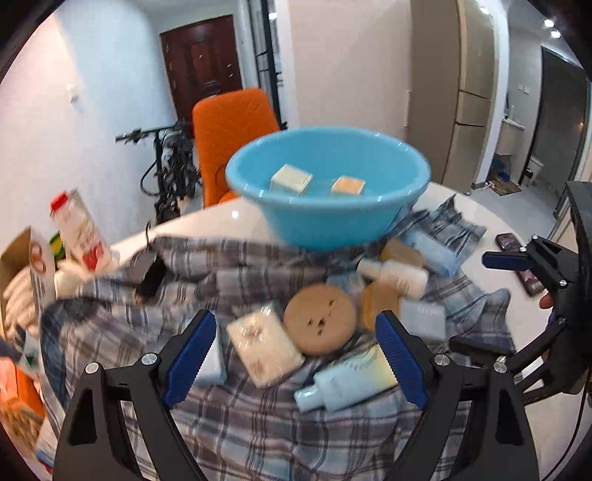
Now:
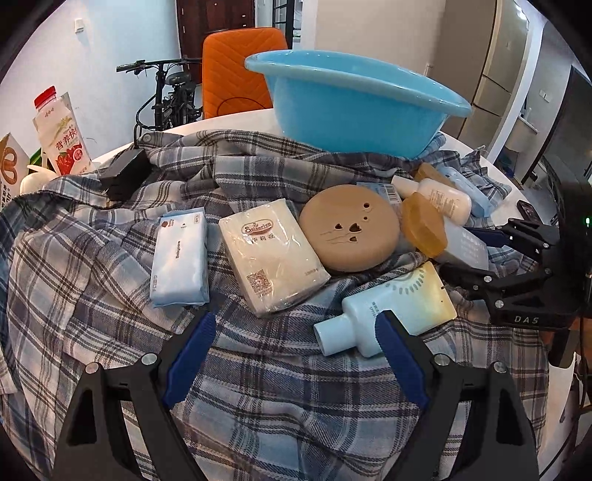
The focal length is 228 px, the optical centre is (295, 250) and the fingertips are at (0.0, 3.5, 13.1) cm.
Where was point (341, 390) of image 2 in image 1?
[315, 431]
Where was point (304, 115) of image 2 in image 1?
[283, 225]
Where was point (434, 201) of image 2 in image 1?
[391, 285]
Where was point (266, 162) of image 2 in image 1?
[255, 275]
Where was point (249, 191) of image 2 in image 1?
[245, 299]
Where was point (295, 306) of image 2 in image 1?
[282, 381]
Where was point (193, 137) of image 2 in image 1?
[196, 244]
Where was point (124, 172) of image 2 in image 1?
[146, 276]
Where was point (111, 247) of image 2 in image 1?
[151, 344]
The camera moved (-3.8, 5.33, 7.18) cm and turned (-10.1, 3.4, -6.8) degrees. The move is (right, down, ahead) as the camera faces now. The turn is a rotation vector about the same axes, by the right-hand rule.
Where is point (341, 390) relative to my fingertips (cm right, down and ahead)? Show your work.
Match in image 1: (315, 431)
Lens distortion: too large to triangulate
Estimated depth ~ 12.2 cm
Right of the camera ~ 2.9 cm
Down from the camera ~ 8.8 cm
From the fingertips = (right, down, depth) - fingertips = (2.9, 8.8, 12.2) - (0.0, 3.5, 13.1) = (2.9, 5.3, -0.9) cm
Between the fingers? no
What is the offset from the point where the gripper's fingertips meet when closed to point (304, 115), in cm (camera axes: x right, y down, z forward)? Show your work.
Match in image 1: (283, 225)
Lens distortion: too large to triangulate
Estimated depth ~ 21.3 cm
Right of the camera ~ 0.9 cm
Down from the camera ~ -14.4 cm
From the fingertips = (right, down, depth) - fingertips = (0.9, -14.4, 21.3) - (0.0, 3.5, 13.1) = (0.9, -17.9, 8.2) cm
Between the fingers? no
